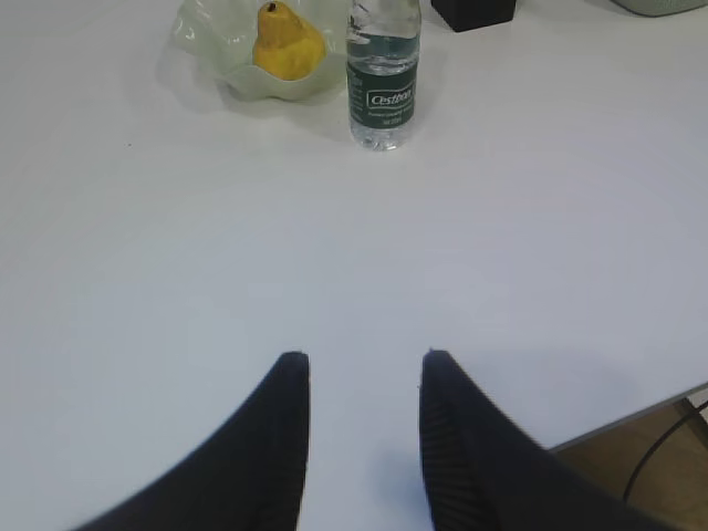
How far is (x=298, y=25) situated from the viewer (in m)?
0.514

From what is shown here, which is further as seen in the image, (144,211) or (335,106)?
(335,106)

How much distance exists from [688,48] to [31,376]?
2.247 feet

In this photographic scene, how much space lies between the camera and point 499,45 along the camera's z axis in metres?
0.602

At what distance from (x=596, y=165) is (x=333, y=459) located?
0.334m

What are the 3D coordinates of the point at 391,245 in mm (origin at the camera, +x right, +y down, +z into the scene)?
(29, -2, 430)

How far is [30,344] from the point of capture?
0.385 meters

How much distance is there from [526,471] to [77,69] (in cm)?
65.6

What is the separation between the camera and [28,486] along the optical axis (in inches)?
12.78

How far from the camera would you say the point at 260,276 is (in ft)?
1.362

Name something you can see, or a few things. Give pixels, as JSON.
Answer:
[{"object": "thin dark cable", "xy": [667, 434]}]

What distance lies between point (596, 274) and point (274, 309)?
238mm

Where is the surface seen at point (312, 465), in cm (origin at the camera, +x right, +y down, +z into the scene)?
(-2.5, 13.0, 32.6)

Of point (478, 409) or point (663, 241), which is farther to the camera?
point (663, 241)

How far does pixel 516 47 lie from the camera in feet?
1.968

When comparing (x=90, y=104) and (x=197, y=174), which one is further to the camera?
(x=90, y=104)

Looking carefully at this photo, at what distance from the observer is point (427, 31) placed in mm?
627

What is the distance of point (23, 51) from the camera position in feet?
2.042
